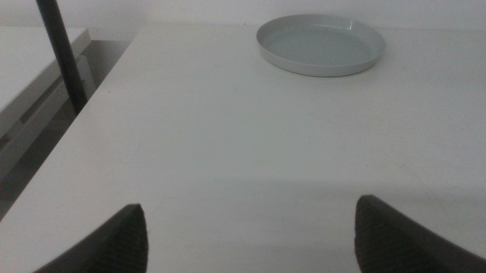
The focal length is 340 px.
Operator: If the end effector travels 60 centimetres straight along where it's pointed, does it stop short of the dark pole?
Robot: no
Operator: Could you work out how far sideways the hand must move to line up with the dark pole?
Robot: left 19.7 centimetres
